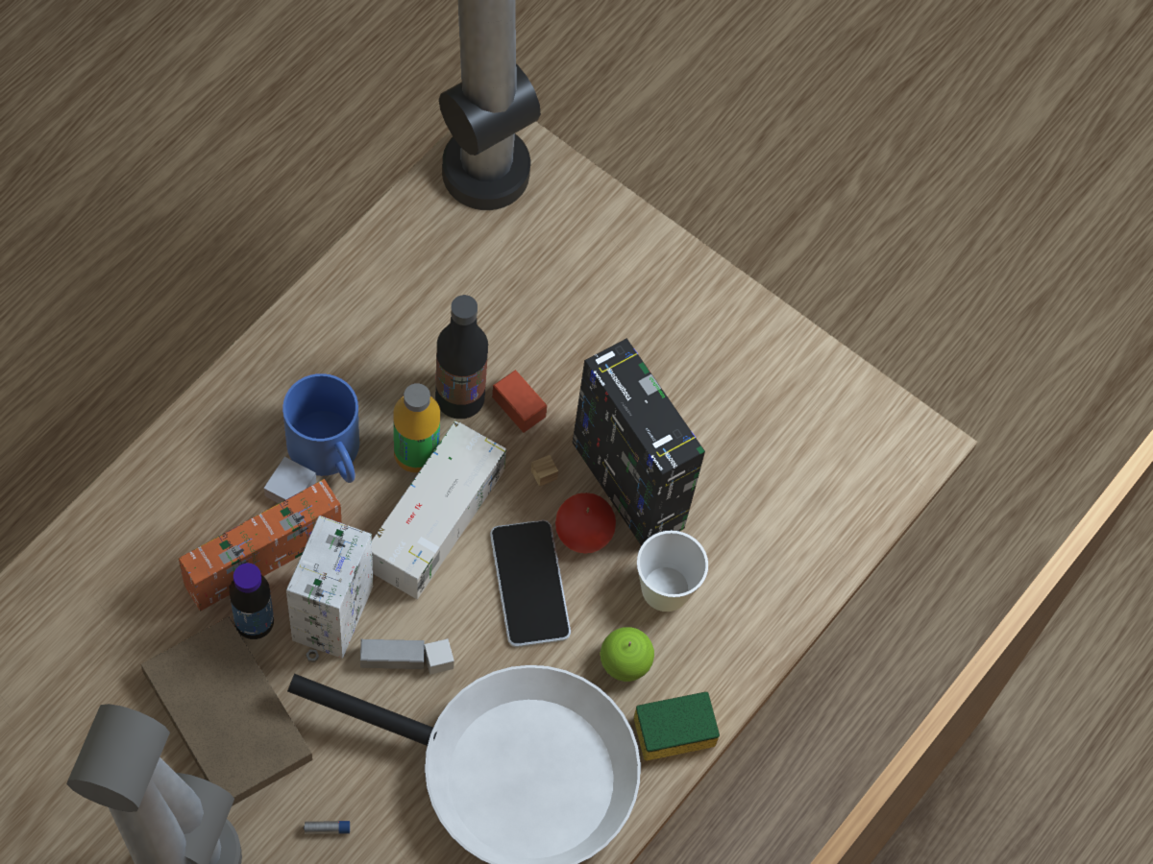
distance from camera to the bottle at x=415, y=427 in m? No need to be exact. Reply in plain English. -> About 2.8 metres.
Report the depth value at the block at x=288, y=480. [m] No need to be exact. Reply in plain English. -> Approximately 2.8 metres.
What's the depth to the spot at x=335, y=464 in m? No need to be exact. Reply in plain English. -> About 2.8 metres.
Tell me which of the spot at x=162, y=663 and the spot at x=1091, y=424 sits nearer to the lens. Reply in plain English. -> Going with the spot at x=162, y=663.
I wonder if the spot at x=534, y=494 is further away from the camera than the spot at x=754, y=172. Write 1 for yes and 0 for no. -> 0
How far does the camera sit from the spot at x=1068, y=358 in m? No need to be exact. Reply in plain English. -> The depth is 3.8 metres.
